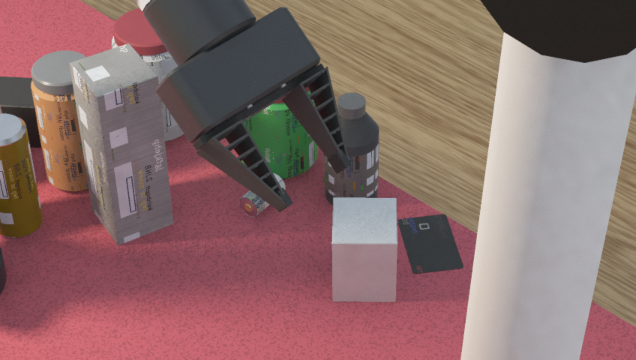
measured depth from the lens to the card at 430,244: 1.5 m
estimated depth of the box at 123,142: 1.4 m
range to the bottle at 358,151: 1.5 m
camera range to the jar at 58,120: 1.5 m
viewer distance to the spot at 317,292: 1.5 m
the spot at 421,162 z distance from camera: 2.6 m
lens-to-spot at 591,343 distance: 1.4 m
